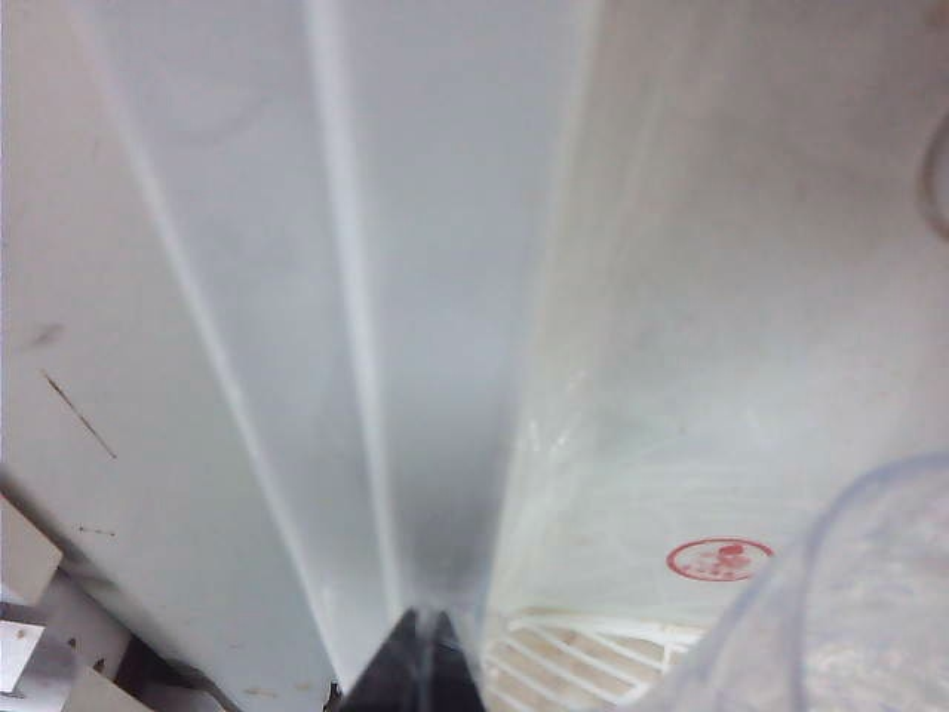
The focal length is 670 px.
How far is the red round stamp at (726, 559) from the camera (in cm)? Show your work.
True size: about 2.4 cm
Endpoints: (666, 559), (765, 559)
Size in the image = 765 - 666 = 99 px
Depth = focal length * true size / size in the image = 670 * 2.4 / 99 = 16.2 cm
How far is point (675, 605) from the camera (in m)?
0.195
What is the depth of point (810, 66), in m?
0.081
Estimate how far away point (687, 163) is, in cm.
9.5
